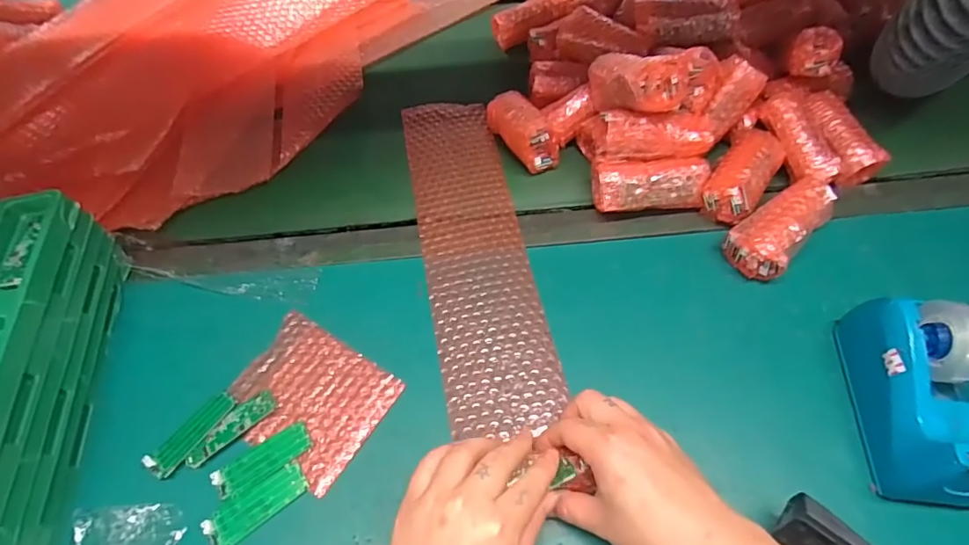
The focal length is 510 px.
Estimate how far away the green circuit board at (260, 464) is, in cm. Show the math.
Edges: (217, 487), (308, 433)
True size: about 8.2 cm
Size in pixels = sqrt((308 - 217)^2 + (487 - 433)^2) = 106 px
Depth = focal length * true size / size in pixels = 510 * 8.2 / 106 = 39.5 cm
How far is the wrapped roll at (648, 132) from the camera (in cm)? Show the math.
Edges: (592, 134), (721, 137)
True size: about 12.0 cm
Size in pixels = sqrt((721 - 592)^2 + (137 - 134)^2) = 129 px
Depth = focal length * true size / size in pixels = 510 * 12.0 / 129 = 47.4 cm
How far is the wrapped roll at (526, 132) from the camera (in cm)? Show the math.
Edges: (494, 98), (556, 167)
True size: about 9.8 cm
Size in pixels = sqrt((556 - 494)^2 + (167 - 98)^2) = 93 px
Depth = focal length * true size / size in pixels = 510 * 9.8 / 93 = 53.7 cm
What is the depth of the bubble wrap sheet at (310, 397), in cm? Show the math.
Edges: (333, 335), (249, 444)
True size: about 11.2 cm
Size in pixels = sqrt((333 - 249)^2 + (444 - 335)^2) = 138 px
Depth = focal length * true size / size in pixels = 510 * 11.2 / 138 = 41.4 cm
